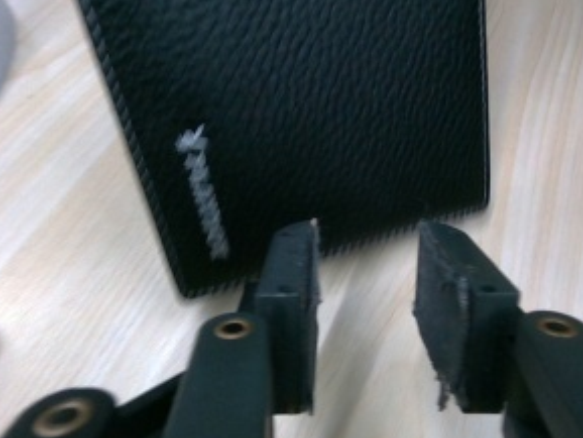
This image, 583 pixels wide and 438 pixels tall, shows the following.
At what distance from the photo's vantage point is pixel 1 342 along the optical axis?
13.7cm

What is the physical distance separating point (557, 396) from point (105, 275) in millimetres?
131

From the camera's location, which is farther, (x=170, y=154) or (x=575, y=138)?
(x=575, y=138)

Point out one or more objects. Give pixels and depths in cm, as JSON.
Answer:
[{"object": "wallet", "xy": [309, 105], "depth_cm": 12.1}]

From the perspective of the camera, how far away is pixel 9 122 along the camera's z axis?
18.3 centimetres

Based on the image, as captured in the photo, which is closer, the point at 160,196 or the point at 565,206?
the point at 160,196

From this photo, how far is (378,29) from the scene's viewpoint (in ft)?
0.387

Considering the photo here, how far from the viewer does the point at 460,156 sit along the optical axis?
133 millimetres

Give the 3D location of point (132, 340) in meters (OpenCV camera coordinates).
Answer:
(-0.047, 0.036, 0.133)

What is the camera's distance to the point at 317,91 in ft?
0.394

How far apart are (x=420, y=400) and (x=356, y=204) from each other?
0.191 ft

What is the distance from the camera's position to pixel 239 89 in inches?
4.58

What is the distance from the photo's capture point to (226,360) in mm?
63

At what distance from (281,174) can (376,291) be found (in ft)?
0.152

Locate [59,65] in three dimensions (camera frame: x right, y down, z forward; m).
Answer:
(-0.099, -0.066, 0.199)

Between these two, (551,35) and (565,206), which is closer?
(565,206)

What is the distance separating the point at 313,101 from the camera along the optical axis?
0.121 m

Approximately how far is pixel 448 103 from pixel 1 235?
153 millimetres
